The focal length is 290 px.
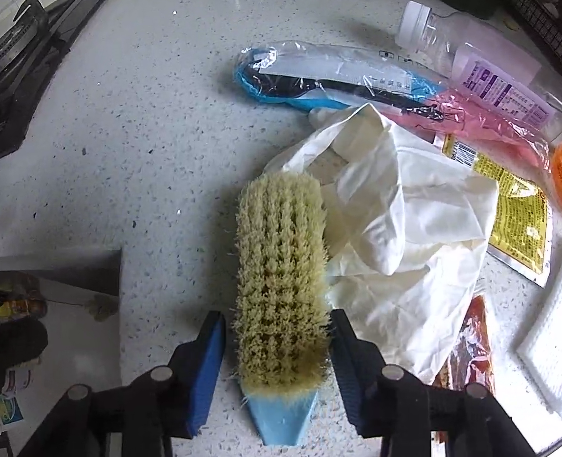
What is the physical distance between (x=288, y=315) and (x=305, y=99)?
0.122 metres

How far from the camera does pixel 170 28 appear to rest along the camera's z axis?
0.695 feet

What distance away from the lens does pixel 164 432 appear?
0.164 feet

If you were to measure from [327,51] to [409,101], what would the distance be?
2.29 inches

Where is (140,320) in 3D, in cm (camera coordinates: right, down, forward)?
(-7.2, 4.6, 12.9)

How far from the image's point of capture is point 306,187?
0.386ft

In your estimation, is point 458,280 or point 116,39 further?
point 116,39

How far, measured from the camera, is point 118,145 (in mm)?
166

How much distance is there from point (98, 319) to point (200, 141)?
119mm

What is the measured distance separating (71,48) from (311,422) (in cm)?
42.0

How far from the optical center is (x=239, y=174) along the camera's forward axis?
6.02 inches

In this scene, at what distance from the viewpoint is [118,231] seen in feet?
0.480

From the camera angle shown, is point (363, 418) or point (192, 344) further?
point (192, 344)

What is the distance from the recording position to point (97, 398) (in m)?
0.059

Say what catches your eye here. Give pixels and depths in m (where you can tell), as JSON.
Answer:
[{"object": "pink-labelled bottle", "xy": [487, 70], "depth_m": 0.131}, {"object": "speckled counter", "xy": [160, 157], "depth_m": 0.160}, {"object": "red wrapper", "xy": [471, 347], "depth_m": 0.115}, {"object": "yellow sachet", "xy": [516, 212], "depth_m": 0.133}, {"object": "scrubbing brush", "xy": [281, 274], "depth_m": 0.106}, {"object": "clear packet", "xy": [321, 79]}]

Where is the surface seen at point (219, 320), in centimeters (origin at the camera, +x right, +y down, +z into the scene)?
(-2.4, 3.5, 10.5)

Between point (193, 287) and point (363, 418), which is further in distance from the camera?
point (193, 287)

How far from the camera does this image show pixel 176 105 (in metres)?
0.174
